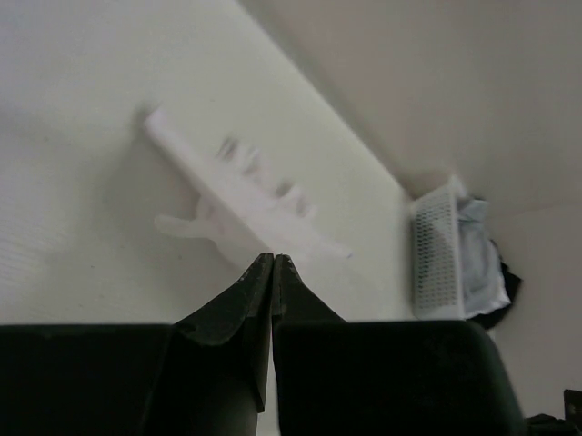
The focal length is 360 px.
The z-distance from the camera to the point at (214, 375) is 0.049 metres.
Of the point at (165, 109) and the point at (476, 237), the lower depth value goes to the point at (165, 109).
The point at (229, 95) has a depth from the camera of 0.425 metres.
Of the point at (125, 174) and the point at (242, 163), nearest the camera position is the point at (125, 174).
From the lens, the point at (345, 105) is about 0.648 metres away.
